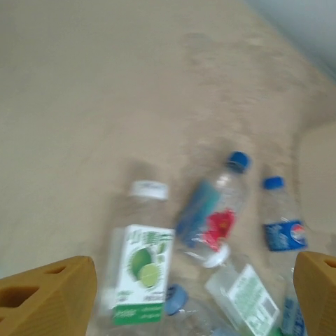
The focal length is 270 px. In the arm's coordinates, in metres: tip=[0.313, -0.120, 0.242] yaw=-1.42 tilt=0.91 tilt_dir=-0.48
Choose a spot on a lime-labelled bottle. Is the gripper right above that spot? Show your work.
Lime-labelled bottle: at (140, 269)
Spot straight below the gripper: (55, 241)
Gap right in the image: about 0.073 m
Gap up in the image: about -0.026 m
Image right, in the arm's axes = (cos(yaw), sin(yaw)) = (cos(-1.42), sin(-1.42)) = (0.150, -0.989)
Image up, in the arm's axes = (-sin(yaw), cos(yaw)) = (0.989, 0.150)
Move = gap right * image right + gap up * image up = 0.073 * (0.150, -0.989) + (-0.026) * (0.989, 0.150) = (-0.015, -0.076) m
Target = tip + move = (0.313, -0.120) + (-0.015, -0.076) = (0.298, -0.196) m
Length of the move = sqrt((-0.015)^2 + (-0.076)^2) = 0.077 m
Lined up (within 0.02 m)? 0.077 >= 0.02, so no
